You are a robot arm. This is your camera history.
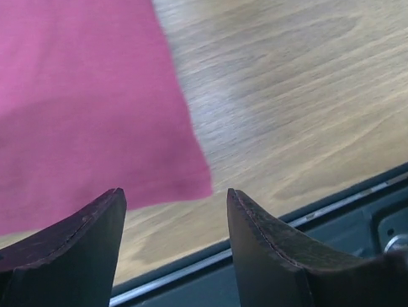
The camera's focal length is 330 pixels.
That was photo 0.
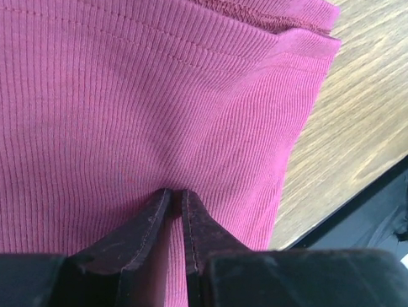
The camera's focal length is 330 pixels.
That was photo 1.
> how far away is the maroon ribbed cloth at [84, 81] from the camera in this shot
11.0 centimetres
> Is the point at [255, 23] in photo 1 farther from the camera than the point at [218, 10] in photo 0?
no
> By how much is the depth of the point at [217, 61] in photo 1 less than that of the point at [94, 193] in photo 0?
8.1 centimetres
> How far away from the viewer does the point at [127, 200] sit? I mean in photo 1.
13.3 centimetres
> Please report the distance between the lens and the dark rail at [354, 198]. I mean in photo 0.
25.5 centimetres
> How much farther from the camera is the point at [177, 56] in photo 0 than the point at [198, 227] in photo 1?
9.7 centimetres
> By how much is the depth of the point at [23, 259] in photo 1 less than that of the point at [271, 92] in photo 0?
18.1 centimetres
